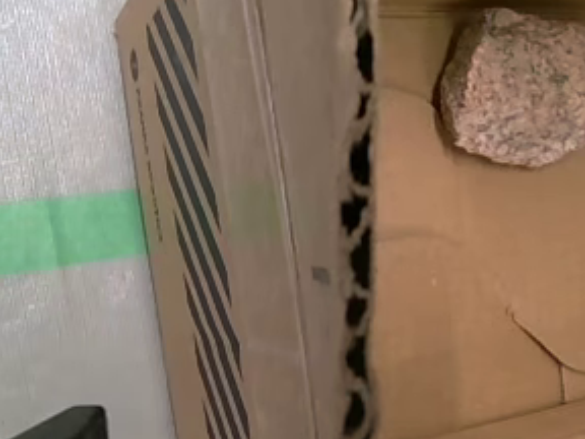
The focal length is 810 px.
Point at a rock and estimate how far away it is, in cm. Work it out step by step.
Location: (533, 88)
Opposite edges: (524, 166), (555, 20)
Size in the image = √((555 − 524)² + (166 − 20)²) = 149 px
True size ≈ 4.5 cm
Depth = focal length × true size / size in the image = 810 × 4.5 / 149 = 24.5 cm
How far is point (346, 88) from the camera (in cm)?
5.2
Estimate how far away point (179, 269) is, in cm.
19.5
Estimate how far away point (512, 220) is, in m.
0.271
